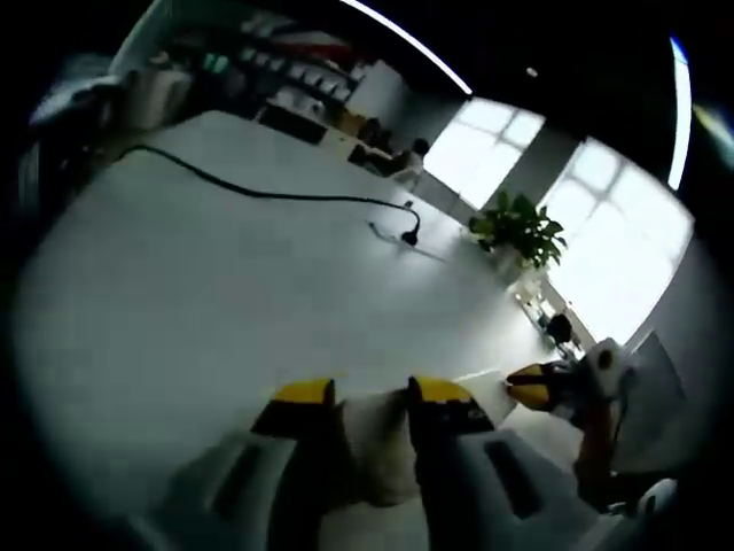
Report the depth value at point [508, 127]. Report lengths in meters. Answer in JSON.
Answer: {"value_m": 2.71}
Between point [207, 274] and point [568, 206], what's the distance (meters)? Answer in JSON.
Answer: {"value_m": 3.07}
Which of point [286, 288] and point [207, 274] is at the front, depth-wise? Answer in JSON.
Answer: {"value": "point [207, 274]"}
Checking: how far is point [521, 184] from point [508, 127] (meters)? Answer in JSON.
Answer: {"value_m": 1.09}
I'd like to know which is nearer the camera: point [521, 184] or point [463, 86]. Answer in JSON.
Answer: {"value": "point [521, 184]"}
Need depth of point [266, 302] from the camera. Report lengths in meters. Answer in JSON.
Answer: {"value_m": 0.11}
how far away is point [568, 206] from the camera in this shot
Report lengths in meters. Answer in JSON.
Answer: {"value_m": 2.00}
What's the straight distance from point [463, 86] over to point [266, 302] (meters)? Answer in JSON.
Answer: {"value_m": 4.35}
